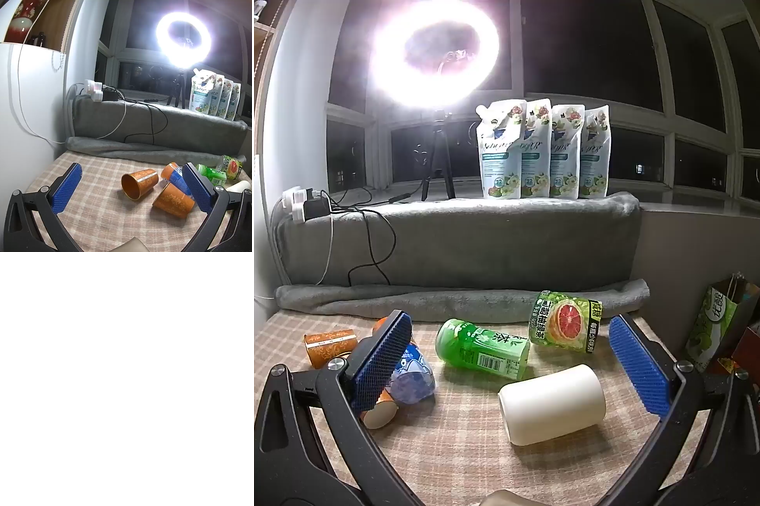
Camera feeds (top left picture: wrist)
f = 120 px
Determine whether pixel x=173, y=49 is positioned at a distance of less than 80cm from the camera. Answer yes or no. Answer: Yes
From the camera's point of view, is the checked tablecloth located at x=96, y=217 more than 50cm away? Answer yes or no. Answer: No
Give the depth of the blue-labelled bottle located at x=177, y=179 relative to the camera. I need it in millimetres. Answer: 277mm
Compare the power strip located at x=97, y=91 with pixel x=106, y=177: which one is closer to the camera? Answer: Pixel x=106, y=177
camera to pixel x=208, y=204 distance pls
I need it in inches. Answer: 2.0in
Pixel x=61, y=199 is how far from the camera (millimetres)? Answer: 65mm
